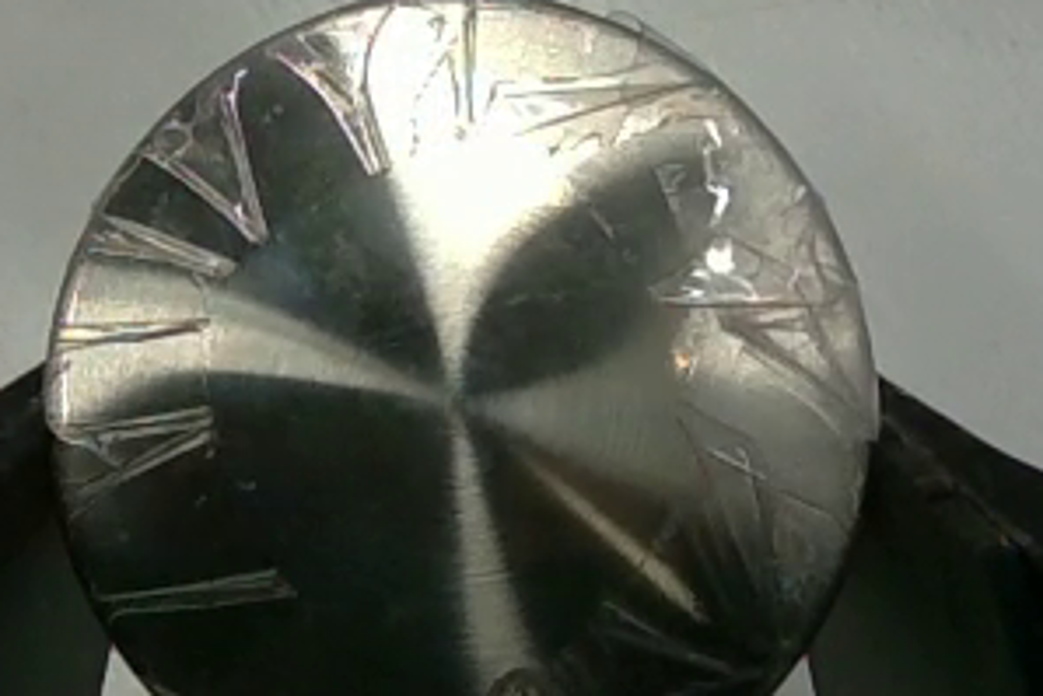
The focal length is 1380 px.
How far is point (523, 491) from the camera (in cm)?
9.5
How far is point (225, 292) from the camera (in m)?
0.101
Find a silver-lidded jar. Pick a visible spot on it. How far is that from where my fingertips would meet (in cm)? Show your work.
Where the fingertips would meet: at (453, 366), depth ≈ 14.9 cm
Silver-lidded jar: at (460, 386), depth ≈ 9.6 cm
Ahead = object depth − fingertip depth = 9.6 − 14.9 = -5.3 cm
Right of the fingertips ≈ 0.0 cm
Down from the fingertips ≈ -0.6 cm
Distance = √(ahead² + right² + down²) = √((-5.3)² + 0.0² + (-0.6)²) = 5.3 cm
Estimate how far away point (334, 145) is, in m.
0.103
